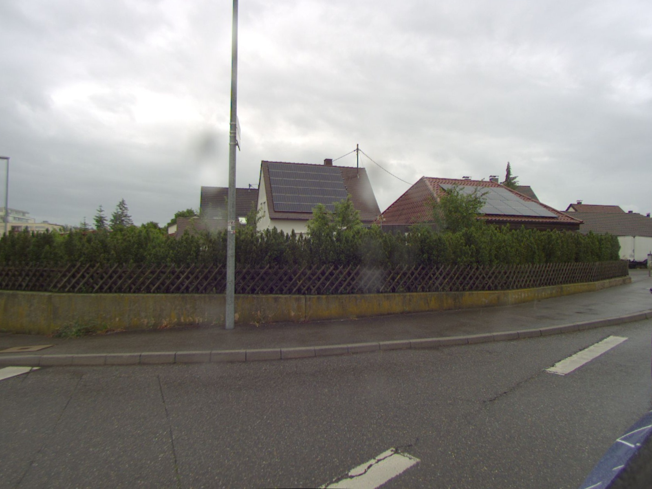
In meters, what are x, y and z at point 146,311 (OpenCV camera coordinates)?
(-3.50, 1.25, 7.71)

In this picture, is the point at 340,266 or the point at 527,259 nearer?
the point at 340,266

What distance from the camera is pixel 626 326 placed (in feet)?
25.4

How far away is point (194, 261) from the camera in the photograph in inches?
322

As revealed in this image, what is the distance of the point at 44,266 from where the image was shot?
7914 millimetres

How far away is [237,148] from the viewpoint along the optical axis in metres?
7.33

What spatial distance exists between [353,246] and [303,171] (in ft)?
85.1

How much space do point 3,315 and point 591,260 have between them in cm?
1603

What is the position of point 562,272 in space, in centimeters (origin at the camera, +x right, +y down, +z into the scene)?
(678, 75, 1201)

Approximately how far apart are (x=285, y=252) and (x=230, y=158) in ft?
7.00

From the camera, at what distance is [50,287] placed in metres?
8.02

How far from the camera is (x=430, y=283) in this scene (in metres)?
9.20

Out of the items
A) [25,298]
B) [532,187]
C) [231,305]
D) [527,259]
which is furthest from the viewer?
[532,187]

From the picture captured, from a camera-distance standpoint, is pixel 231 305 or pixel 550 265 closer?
pixel 231 305

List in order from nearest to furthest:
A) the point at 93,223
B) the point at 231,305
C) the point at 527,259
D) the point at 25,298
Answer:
the point at 231,305, the point at 25,298, the point at 527,259, the point at 93,223

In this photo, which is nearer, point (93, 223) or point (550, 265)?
point (550, 265)

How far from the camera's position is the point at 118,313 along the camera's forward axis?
7691 millimetres

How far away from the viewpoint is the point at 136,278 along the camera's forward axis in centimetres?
775

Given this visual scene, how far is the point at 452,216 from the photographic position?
14475mm

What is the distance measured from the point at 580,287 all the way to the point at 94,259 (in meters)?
12.6

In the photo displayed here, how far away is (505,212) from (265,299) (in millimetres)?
15090

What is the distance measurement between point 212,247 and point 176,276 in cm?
91

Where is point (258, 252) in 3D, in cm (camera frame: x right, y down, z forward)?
(-139, 16, 827)
